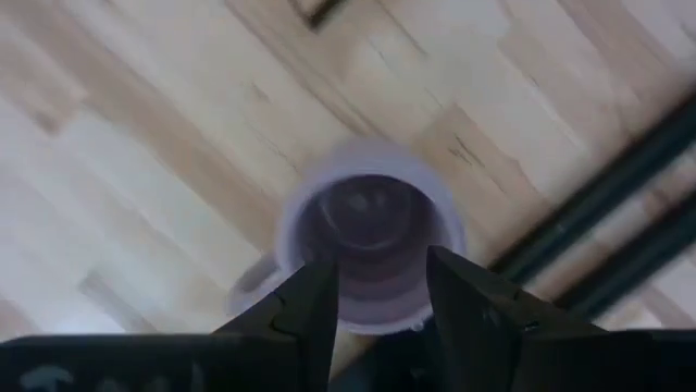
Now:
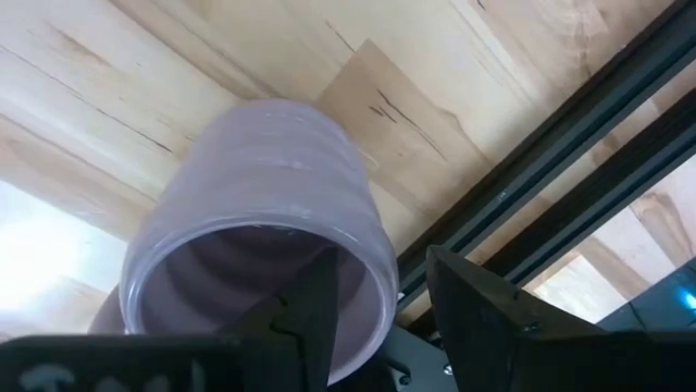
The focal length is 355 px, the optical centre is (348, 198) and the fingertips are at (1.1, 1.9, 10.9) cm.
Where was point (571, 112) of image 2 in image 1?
[615, 168]
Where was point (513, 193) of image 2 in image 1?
[570, 229]
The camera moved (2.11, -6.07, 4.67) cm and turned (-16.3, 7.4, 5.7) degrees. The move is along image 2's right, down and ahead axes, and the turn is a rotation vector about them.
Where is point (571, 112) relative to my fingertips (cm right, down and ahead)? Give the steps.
In image 1: (615, 168)
Lens distortion: small
Without the rotation = (615, 168) rotated by (16.3, -7.4, -5.7) degrees = (557, 43)
Parallax in y = 43 - 112 = -69 px
Pixels from centre = 43 - 198 = -155 px
Depth = (focal length * move down - pixels from centre * move ahead) / parallax = (355 * (-6.07) - (-155) * 4.67) / (-69) = (-2154.85 - (-723.85)) / (-69) = -1431 / (-69) = 20.7 cm
Right of the camera = (x - centre x) * depth / focal length = (571 - 348) * 20.7 / 355 = 13.0 cm
Down from the camera = (y - centre y) * depth / focal length = (112 - 198) * 20.7 / 355 = -5.0 cm
Offset = (right, down, depth) - fingertips = (13.0, -5.0, 20.7) - (1.1, 1.9, 10.9) = (11.9, -6.9, 9.8) cm
Would closing now pinch that exact spot? no
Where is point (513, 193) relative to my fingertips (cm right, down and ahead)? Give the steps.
In image 1: (570, 229)
Lens distortion: small
Without the rotation = (570, 229) rotated by (16.3, -7.4, -5.7) degrees = (512, 109)
Parallax in y = 109 - 193 = -84 px
Pixels from centre = 109 - 198 = -89 px
Depth = (focal length * move down - pixels from centre * move ahead) / parallax = (355 * (-6.07) - (-89) * 4.67) / (-84) = (-2154.85 - (-415.63)) / (-84) = -1739.22 / (-84) = 20.7 cm
Right of the camera = (x - centre x) * depth / focal length = (513 - 348) * 20.7 / 355 = 9.6 cm
Down from the camera = (y - centre y) * depth / focal length = (193 - 198) * 20.7 / 355 = -0.3 cm
Offset = (right, down, depth) - fingertips = (9.6, -0.3, 20.7) - (1.1, 1.9, 10.9) = (8.5, -2.2, 9.8) cm
Would closing now pinch that exact spot? no
